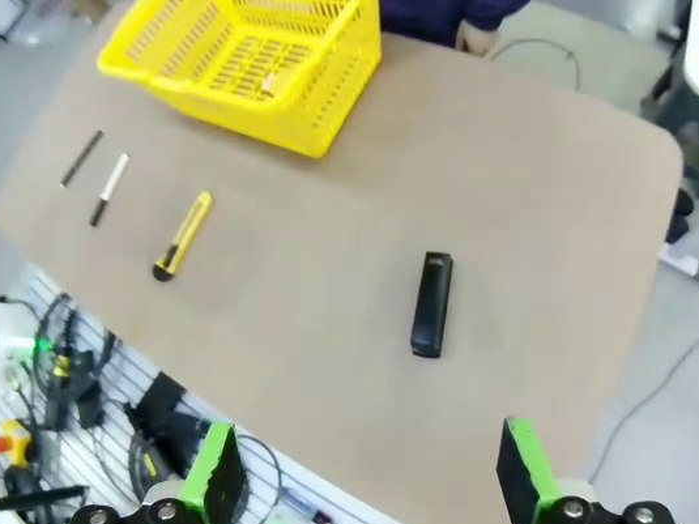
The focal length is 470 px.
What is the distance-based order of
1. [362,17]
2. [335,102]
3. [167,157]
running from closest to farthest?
[362,17] < [335,102] < [167,157]

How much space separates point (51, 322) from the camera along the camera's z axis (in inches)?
34.40

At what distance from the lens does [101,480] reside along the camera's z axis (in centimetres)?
75.8

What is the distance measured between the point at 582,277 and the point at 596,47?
1.547 m

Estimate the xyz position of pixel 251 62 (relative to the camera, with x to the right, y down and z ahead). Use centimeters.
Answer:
(-16.1, -32.8, 72.1)

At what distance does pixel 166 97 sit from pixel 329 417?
502 millimetres

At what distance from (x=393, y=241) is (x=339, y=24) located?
0.868 feet

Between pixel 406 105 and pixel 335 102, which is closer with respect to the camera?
pixel 335 102

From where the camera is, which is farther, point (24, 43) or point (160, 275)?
point (24, 43)

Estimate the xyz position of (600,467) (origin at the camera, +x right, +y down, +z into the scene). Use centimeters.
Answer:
(78.4, 63.5, 123.9)

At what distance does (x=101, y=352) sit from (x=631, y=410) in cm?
147.0

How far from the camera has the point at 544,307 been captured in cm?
51.3

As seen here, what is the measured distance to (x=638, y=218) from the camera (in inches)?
20.00

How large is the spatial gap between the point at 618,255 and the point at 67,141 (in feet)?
3.177

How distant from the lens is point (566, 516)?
0.274ft

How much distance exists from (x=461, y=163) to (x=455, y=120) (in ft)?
0.216

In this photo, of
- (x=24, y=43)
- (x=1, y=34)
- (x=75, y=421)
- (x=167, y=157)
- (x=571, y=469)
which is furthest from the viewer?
(x=1, y=34)

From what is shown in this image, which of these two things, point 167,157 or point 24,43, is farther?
point 24,43

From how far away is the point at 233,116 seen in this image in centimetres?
57.7

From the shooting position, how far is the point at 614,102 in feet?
4.931

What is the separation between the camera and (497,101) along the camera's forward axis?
1.951 feet

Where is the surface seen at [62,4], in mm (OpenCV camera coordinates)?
(-2003, -1813, 2521)

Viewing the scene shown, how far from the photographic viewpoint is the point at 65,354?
83.1cm
